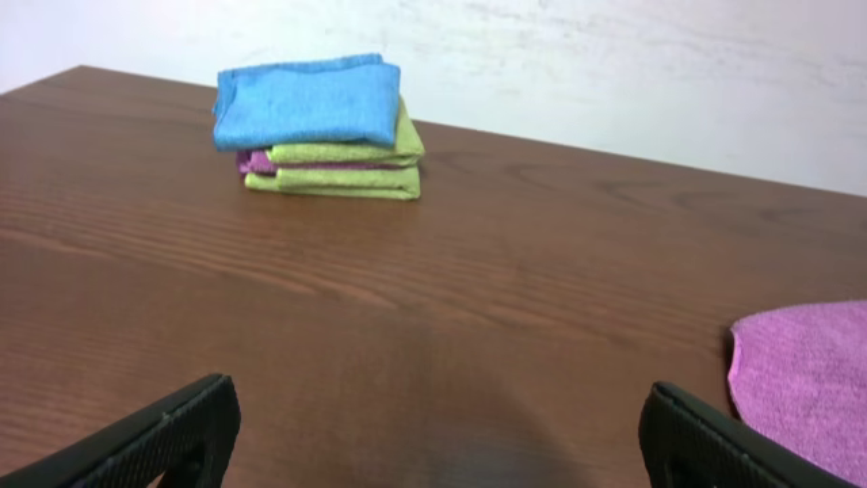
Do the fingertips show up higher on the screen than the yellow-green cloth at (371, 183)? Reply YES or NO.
NO.

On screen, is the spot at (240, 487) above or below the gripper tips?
Below.

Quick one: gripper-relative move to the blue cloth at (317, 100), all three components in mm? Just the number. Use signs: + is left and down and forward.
(+111, -13, +355)

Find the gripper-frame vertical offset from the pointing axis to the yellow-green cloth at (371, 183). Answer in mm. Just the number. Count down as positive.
+63

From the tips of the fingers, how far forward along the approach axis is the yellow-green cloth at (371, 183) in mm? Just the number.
341

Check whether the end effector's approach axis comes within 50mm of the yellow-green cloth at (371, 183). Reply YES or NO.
NO.

